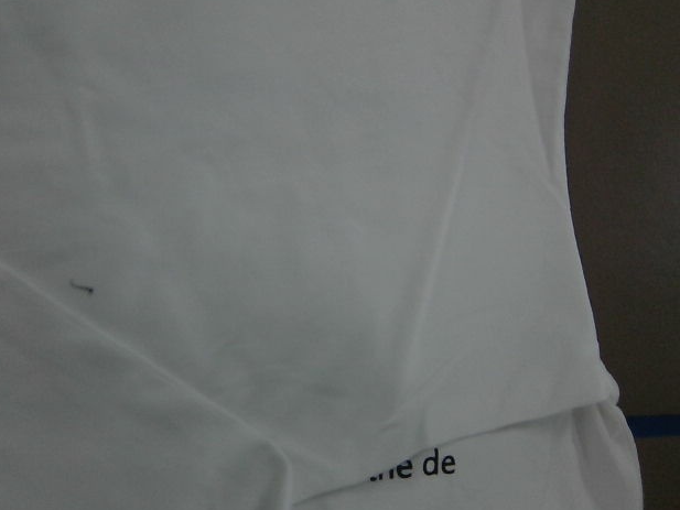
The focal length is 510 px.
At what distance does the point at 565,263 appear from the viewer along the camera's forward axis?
23.4 cm

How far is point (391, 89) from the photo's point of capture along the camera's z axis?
218 mm

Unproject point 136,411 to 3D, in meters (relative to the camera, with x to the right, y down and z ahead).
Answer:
(-0.060, 0.046, 0.152)

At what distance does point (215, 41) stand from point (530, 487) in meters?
0.21

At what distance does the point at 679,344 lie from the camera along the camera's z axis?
0.25 meters

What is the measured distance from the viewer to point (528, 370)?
8.36 inches

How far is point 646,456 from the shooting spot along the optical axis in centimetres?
22.9

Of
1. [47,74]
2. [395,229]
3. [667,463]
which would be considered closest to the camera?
[47,74]

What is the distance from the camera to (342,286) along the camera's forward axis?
188 millimetres

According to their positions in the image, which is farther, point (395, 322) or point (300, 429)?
point (395, 322)

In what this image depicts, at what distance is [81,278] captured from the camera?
155 millimetres

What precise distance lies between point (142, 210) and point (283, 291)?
54mm

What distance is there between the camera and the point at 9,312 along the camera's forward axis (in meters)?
0.15

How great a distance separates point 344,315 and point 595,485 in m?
0.13

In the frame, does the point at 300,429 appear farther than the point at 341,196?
No

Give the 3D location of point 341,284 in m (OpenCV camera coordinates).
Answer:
(0.000, 0.011, 0.188)

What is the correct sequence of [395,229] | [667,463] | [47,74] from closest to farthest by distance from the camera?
[47,74]
[395,229]
[667,463]

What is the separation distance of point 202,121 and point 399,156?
8.0 cm

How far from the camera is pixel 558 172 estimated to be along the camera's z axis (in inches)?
9.70

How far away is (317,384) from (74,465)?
75 mm

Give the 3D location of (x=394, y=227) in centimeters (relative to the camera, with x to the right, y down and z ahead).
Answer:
(2.2, -1.1, 20.3)

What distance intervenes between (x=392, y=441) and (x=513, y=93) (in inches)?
6.78

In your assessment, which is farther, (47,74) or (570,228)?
(570,228)
